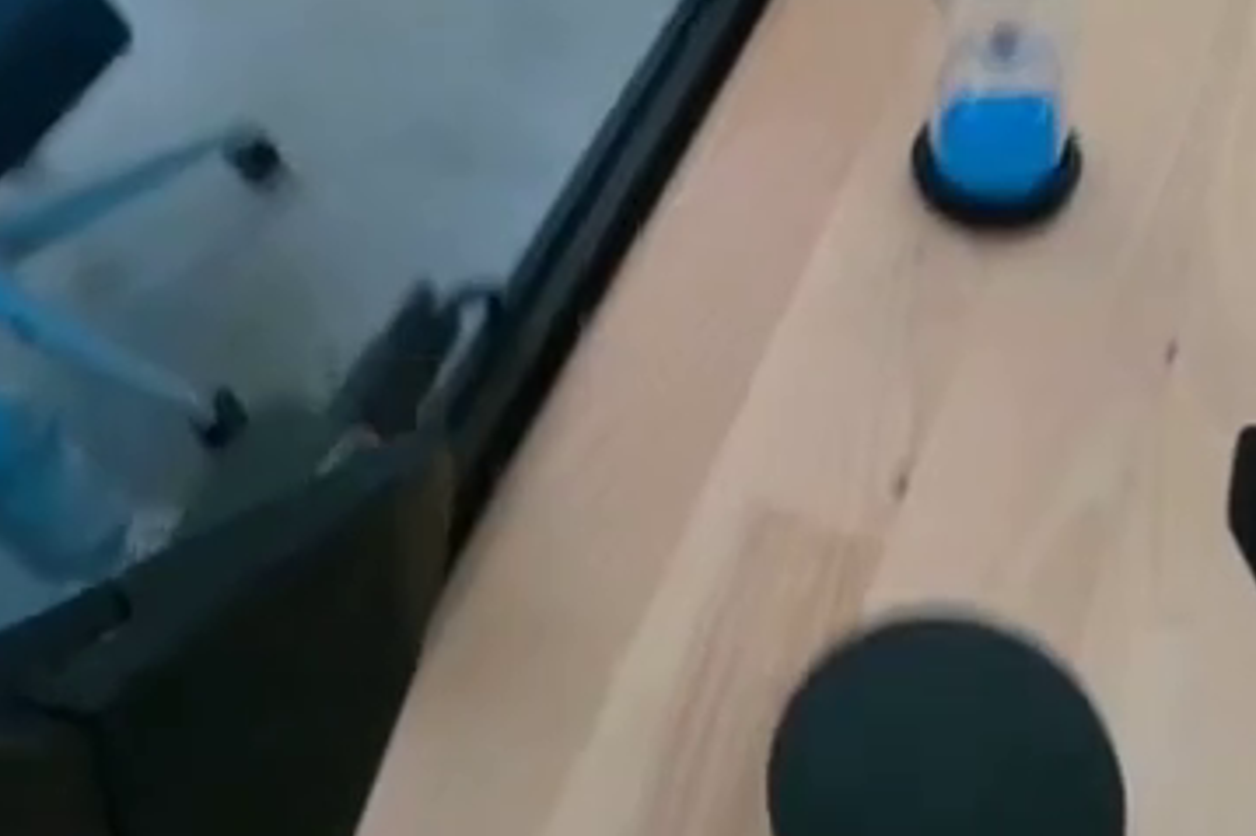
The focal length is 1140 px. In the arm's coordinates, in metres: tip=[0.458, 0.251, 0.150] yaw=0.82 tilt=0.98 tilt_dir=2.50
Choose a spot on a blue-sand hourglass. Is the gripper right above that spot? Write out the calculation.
Blue-sand hourglass: pixel (1005, 15)
Where the gripper would land: (884, 660)
Offset right in the picture ~ 0.037 m
Offset up in the picture ~ 0.159 m
Picture right, in the arm's axes = (cos(yaw), sin(yaw)) = (cos(0.82), sin(0.82)) = (0.682, 0.731)
Picture up, in the arm's axes = (-sin(yaw), cos(yaw)) = (-0.731, 0.682)
Move = offset right * picture right + offset up * picture up = 0.037 * (0.682, 0.731) + 0.159 * (-0.731, 0.682) = (-0.091, 0.135) m
Target = tip + move = (0.458, 0.251) + (-0.091, 0.135) = (0.367, 0.386) m
Distance to move = sqrt((-0.091)**2 + 0.135**2) = 0.163 m
Lined up (within 0.02 m)? 0.163 >= 0.02, so no
